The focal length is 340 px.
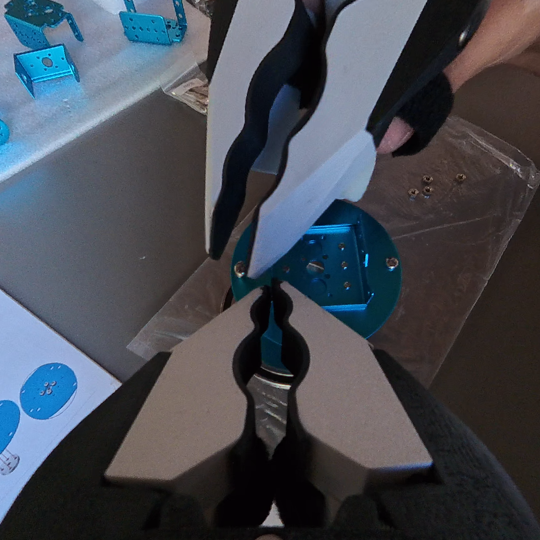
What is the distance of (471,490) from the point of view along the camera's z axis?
2.22 inches

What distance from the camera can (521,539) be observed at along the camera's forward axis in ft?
0.160

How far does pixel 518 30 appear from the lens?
0.173m

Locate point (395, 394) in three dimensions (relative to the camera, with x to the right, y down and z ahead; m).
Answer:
(0.030, 0.030, 0.078)

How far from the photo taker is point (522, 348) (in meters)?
0.220

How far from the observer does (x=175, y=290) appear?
24.8 centimetres

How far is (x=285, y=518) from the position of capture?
174 mm

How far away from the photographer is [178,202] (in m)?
0.286

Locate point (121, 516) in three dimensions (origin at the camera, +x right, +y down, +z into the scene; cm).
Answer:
(-2.5, 4.2, 5.3)

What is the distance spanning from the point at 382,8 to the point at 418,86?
0.085 ft

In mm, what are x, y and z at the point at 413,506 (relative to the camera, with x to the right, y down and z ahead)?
(25, 41, 54)

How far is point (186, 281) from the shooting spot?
0.250 meters

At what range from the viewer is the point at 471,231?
10.40 inches

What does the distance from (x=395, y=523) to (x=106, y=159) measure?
0.329 m

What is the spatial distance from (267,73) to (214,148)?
3.3cm
